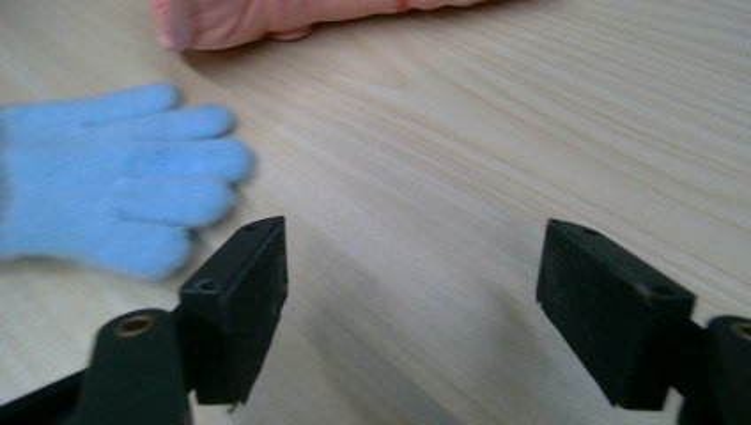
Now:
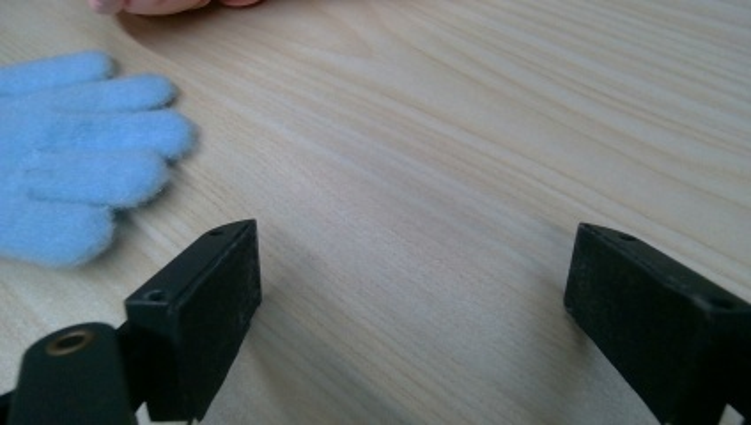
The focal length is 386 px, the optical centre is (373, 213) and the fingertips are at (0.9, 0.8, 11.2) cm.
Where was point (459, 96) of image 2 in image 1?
[489, 125]
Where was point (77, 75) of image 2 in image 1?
[149, 105]
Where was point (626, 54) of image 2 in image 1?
[641, 84]
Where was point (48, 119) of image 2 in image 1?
[128, 147]
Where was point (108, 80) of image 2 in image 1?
[176, 110]
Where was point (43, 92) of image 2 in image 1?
[123, 122]
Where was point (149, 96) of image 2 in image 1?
[213, 125]
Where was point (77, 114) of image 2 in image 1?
[152, 142]
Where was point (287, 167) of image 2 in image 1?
[335, 191]
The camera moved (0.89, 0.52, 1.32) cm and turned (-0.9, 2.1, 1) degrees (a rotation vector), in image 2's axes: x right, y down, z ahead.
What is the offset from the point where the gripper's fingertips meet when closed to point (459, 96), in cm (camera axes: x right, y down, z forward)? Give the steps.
Match in image 1: (489, 125)
Lens distortion: small
Without the rotation = (489, 125) rotated by (0.9, -2.1, -1) degrees = (473, 118)
Parallax in y = 118 - 96 = 22 px
Pixels from centre = 118 - 213 = -95 px
Depth = (focal length × move down - pixels from centre × move ahead) / parallax = (386 × 0.52 - (-95) × 1.32) / 22 = (200.72 - (-125.4)) / 22 = 326.12 / 22 = 14.8 cm
Right of the camera = (x - centre x) × depth / focal length = (459 - 373) × 14.8 / 386 = 3.3 cm
Down from the camera = (y - centre y) × depth / focal length = (96 - 213) × 14.8 / 386 = -4.5 cm
Offset = (right, down, depth) - fingertips = (3.3, -4.5, 14.8) - (0.9, 0.8, 11.2) = (2.4, -5.3, 3.6) cm
Would the fingertips close on that exact spot? no
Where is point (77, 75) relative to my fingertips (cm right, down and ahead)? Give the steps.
Match in image 1: (149, 105)
Lens distortion: small
Without the rotation = (149, 105) rotated by (0.9, -2.1, -1) degrees = (127, 100)
Parallax in x = 127 - 77 = 50 px
Pixels from centre = 127 - 373 = -246 px
Depth = (focal length × move right - pixels from centre × move ahead) / parallax = (386 × 0.89 - (-246) × 1.32) / 50 = (343.54 - (-324.72)) / 50 = 668.26 / 50 = 13.4 cm
Right of the camera ≈ -10.4 cm
Down from the camera ≈ -4.9 cm
Offset = (right, down, depth) - fingertips = (-10.4, -4.9, 13.4) - (0.9, 0.8, 11.2) = (-11.3, -5.7, 2.2) cm
Would the fingertips close on that exact spot? no
